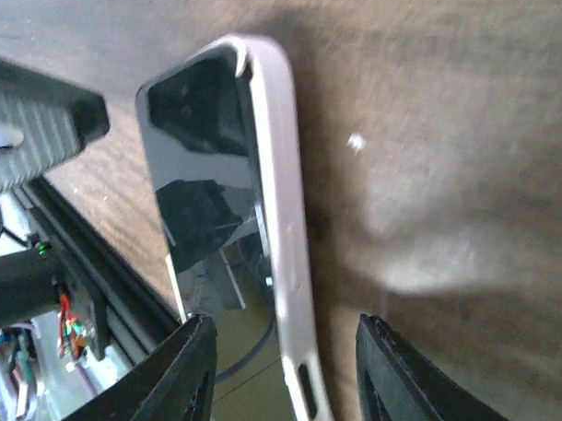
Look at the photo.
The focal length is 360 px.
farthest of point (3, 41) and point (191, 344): Point (3, 41)
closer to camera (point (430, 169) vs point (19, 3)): Point (430, 169)
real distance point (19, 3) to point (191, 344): 33.0 cm
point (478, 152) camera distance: 7.2 cm
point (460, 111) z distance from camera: 7.3 cm
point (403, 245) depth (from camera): 8.9 cm
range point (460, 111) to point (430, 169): 1.3 cm
